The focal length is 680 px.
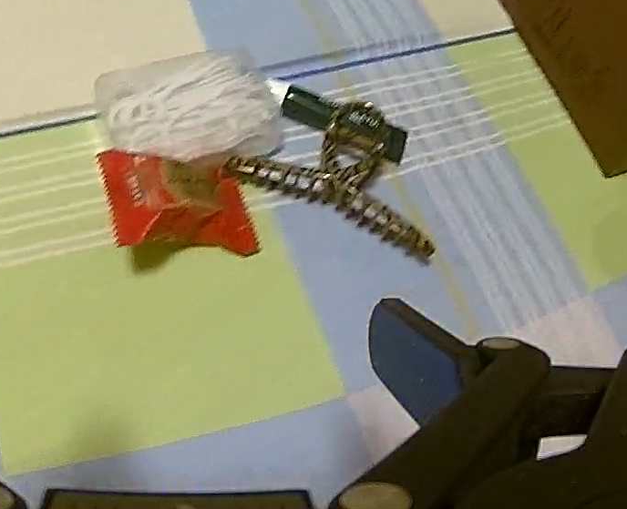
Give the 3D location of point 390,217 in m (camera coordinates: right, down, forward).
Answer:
(0.036, -0.017, 0.317)

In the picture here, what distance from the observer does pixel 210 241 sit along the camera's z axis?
309mm

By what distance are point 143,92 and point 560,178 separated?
23.5cm

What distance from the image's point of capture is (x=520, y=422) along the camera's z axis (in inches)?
3.55

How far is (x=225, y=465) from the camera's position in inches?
10.62

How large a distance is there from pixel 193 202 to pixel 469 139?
6.63 inches

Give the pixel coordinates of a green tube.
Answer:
[342, 120]

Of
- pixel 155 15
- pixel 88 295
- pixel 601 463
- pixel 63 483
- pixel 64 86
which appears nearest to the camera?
pixel 601 463

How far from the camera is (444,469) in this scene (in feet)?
0.244

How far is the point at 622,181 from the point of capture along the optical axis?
1.242ft

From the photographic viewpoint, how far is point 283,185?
33.1 cm

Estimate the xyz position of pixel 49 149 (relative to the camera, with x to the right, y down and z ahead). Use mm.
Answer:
(-131, -51, 317)

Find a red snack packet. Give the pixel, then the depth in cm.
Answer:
[178,208], 28.1 cm

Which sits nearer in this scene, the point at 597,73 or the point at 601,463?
the point at 601,463

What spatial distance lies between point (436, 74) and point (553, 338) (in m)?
0.168

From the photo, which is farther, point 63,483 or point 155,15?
point 155,15

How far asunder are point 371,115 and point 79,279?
0.557ft

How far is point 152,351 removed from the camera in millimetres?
286

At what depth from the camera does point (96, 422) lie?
0.873 feet
